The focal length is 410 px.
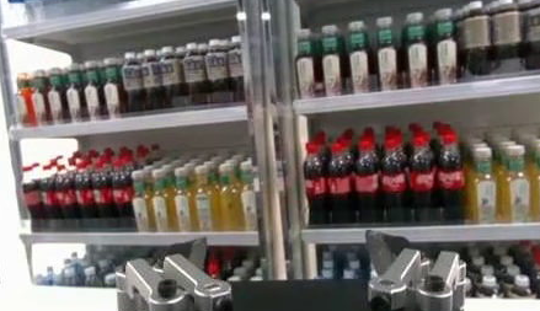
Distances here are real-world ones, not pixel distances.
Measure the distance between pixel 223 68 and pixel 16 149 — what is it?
60.81 inches

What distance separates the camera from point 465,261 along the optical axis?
3.774 feet

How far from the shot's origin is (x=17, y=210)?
2218 mm

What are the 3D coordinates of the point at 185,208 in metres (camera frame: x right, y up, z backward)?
(-0.253, -0.158, -1.225)

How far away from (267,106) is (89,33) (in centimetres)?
81.9

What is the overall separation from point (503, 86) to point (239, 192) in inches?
28.96

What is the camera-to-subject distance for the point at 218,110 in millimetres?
1161

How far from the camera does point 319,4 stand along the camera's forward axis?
49.95 inches

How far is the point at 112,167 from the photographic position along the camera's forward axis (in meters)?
1.33

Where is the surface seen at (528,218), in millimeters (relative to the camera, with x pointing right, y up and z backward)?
(632, -153, -980)

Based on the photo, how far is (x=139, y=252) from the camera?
151.4 centimetres

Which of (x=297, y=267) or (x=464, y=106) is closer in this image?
(x=297, y=267)

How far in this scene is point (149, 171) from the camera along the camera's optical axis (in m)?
1.31

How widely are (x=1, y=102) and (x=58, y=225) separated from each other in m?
1.15

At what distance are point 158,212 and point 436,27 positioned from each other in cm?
93.6

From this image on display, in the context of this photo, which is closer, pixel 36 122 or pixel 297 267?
pixel 297 267

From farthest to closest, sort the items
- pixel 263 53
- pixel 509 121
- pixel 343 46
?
1. pixel 509 121
2. pixel 343 46
3. pixel 263 53

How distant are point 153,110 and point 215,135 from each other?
291 mm

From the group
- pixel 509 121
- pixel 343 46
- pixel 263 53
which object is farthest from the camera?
pixel 509 121

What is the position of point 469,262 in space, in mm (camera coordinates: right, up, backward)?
(564, -302, -1137)

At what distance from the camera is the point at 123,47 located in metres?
1.59

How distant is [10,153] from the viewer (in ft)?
7.07
